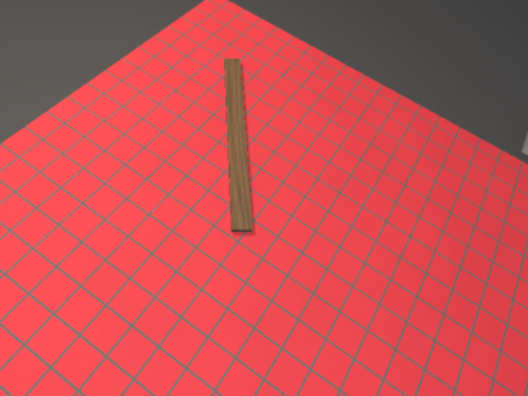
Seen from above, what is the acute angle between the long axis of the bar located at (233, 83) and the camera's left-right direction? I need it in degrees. 85
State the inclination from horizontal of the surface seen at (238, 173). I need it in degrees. 1
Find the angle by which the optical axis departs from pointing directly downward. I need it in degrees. 31
